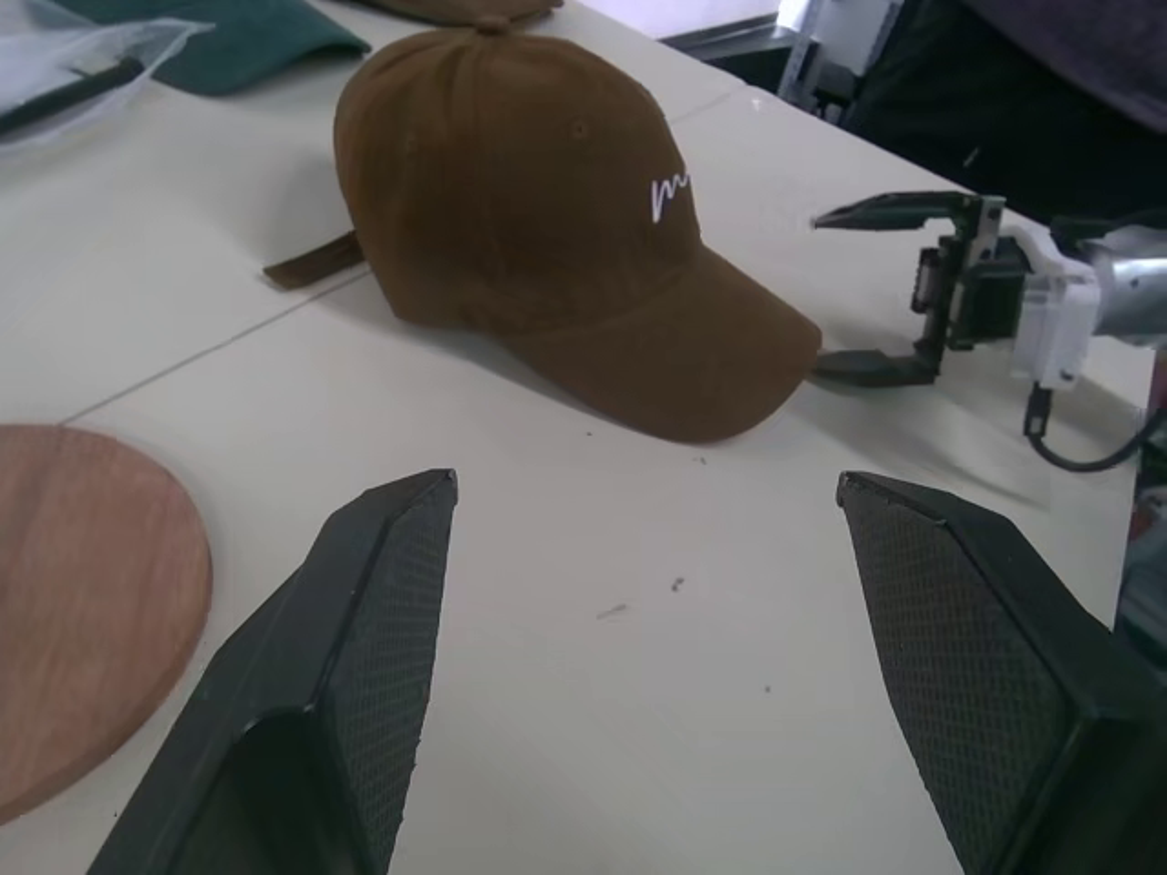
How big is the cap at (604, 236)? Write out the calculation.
Real span ~ 25.4 cm
Edges: (336, 109), (820, 339)
Apparent span = sqrt((820 - 336)**2 + (339 - 109)**2) = 536 px
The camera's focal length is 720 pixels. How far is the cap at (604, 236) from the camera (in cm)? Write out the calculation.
Distance from the camera = focal length * real span / apparent span = 720 * 25.4 / 536 = 34.1 cm
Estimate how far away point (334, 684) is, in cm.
6.0
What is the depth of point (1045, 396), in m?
0.33
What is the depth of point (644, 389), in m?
0.34
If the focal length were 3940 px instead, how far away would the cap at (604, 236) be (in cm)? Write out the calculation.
Distance from the camera = focal length * real span / apparent span = 3940 * 25.4 / 536 = 186.7 cm
